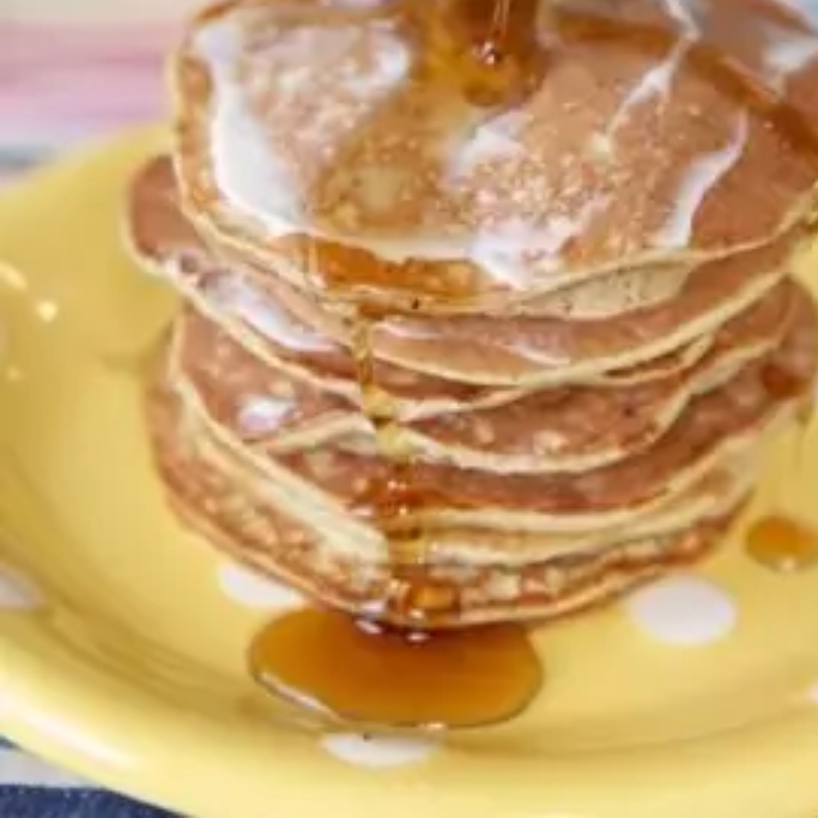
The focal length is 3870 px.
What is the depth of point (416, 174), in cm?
42.2
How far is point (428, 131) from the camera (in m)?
0.428
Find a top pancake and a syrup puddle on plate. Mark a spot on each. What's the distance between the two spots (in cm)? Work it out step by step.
Top pancake: at (519, 134), depth ≈ 42.8 cm
Syrup puddle on plate: at (395, 671), depth ≈ 41.9 cm
Difference across the image ≈ 6.0 cm
Depth difference = 42.8 - 41.9 = 0.9 cm
Straight-line distance = √(difference across the image² + depth difference²) = √(6.0² + 0.9²) = 6.1 cm
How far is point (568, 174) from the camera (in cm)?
42.2
